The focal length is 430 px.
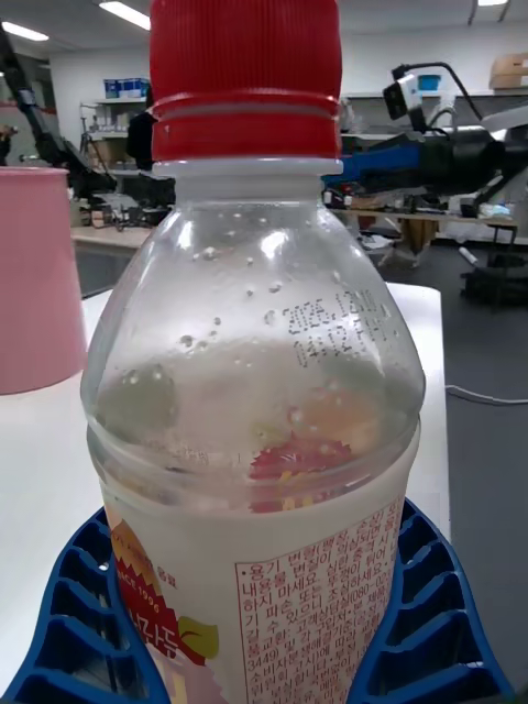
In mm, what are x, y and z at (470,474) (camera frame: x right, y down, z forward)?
(806, 464, 1668)

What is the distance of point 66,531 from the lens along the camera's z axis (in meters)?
0.29

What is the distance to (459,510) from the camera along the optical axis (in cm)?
150.3

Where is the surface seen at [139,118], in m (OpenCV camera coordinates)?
(-1.285, -2.474, 4.484)

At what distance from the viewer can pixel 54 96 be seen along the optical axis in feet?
22.51

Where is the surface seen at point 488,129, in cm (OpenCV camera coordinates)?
(30.6, -30.5, 57.8)

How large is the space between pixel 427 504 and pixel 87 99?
27.221 feet

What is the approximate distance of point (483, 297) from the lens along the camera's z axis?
3.74 meters

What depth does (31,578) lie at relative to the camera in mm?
261

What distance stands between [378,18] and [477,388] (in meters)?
5.39

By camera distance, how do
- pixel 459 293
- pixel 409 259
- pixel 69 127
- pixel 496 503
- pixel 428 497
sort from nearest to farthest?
1. pixel 428 497
2. pixel 496 503
3. pixel 459 293
4. pixel 409 259
5. pixel 69 127

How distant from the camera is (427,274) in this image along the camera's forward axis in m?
4.55

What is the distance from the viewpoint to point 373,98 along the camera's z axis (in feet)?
19.60

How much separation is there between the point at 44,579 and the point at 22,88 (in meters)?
0.89

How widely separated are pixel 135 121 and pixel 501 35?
4.50 metres

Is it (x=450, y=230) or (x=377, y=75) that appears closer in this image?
(x=450, y=230)

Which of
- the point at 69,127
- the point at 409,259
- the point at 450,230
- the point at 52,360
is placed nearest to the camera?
the point at 52,360

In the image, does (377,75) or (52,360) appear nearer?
(52,360)

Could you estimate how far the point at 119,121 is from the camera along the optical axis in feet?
23.11

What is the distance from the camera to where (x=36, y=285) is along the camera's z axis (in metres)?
0.44

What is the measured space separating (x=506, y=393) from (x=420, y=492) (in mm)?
2208

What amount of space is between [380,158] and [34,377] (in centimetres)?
46.5

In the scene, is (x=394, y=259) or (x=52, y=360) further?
(x=394, y=259)
